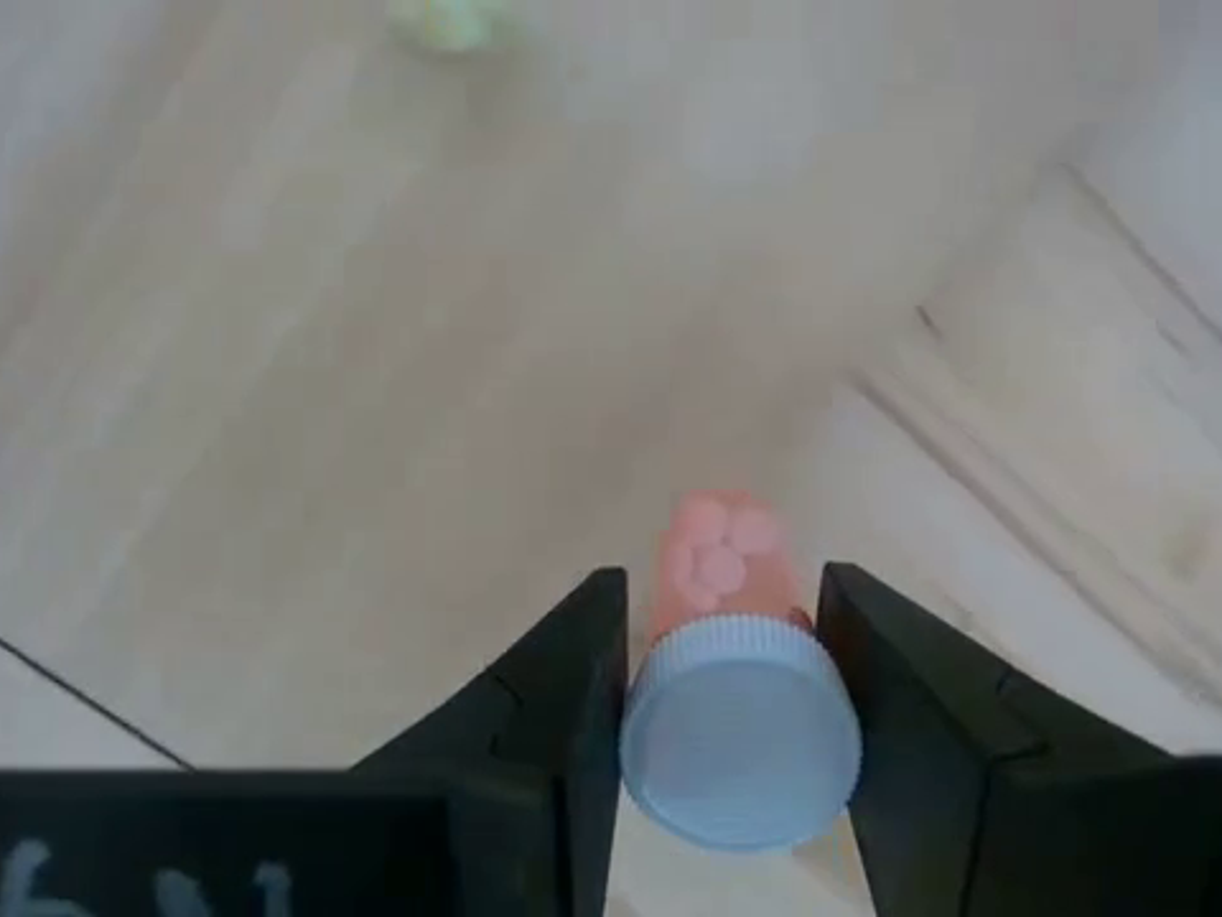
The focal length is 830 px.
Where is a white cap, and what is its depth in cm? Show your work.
Location: (739, 742)
Endpoints: (622, 732), (859, 732)
Apparent size = 859 − 622 = 237 px
True size ≈ 2.4 cm
Depth = focal length × true size / apparent size = 830 × 2.4 / 237 = 8.4 cm
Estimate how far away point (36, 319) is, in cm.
15.7
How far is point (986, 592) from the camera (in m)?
0.22
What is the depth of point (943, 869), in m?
0.07
